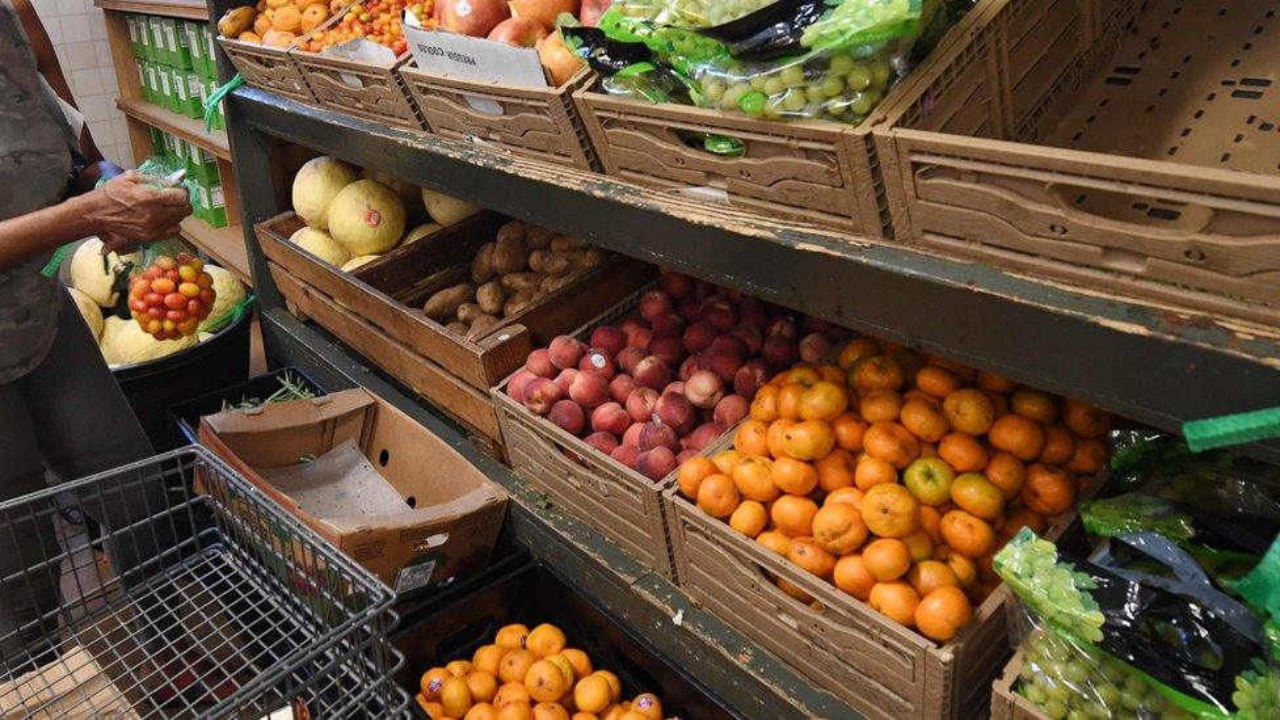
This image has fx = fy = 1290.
1. Is the black plastic bin at (232, 396) located more distant from the camera compared to the wooden crate at (422, 339)? Yes or no?
Yes
2. Work out how far pixel (1267, 409) is from the camera's viewpoint. Use feet. A rough figure will do.
3 ft
3. I want to know how far the open cardboard tray at (843, 622) is from the camera. Use feet. A rough figure will do.
4 ft
4. pixel (396, 146) further from lens than pixel (939, 100)
Yes or no?
Yes
5. Is it the cardboard box at (399, 457) or pixel (680, 0) that's farther from the camera?
The cardboard box at (399, 457)
